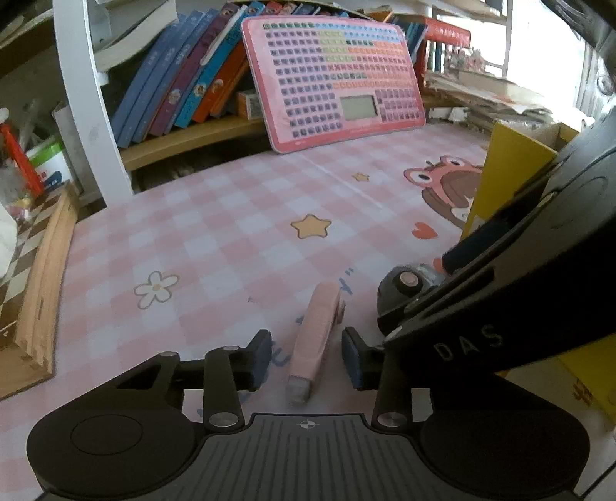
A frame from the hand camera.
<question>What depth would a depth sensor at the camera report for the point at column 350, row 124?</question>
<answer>Looking through the camera, the point at column 350, row 124 is about 15.5 inches away.</answer>
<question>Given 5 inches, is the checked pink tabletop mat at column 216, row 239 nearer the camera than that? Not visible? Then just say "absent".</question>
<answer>No</answer>
